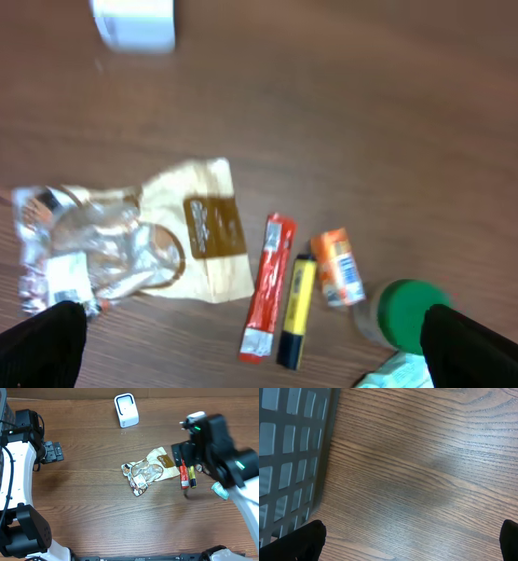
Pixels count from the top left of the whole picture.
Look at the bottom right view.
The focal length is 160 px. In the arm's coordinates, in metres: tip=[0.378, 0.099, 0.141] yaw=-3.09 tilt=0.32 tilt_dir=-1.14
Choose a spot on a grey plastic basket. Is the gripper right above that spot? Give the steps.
Grey plastic basket: at (285, 458)
Where the gripper would land: (420, 480)
Gap right in the image ~ -0.122 m
Gap up in the image ~ 0.037 m
Image right, in the arm's axes = (cos(yaw), sin(yaw)) = (cos(-3.09), sin(-3.09)) = (-0.999, -0.052)
Image up, in the arm's axes = (-sin(yaw), cos(yaw)) = (0.052, -0.999)
Move = gap right * image right + gap up * image up = -0.122 * (-0.999, -0.052) + 0.037 * (0.052, -0.999) = (0.124, -0.031) m
New position = tip + move = (0.378, 0.099) + (0.124, -0.031) = (0.502, 0.068) m
Length of the move = sqrt(0.124**2 + (-0.031)**2) = 0.128 m
Lined up (within 0.02 m)? 0.128 >= 0.02, so no
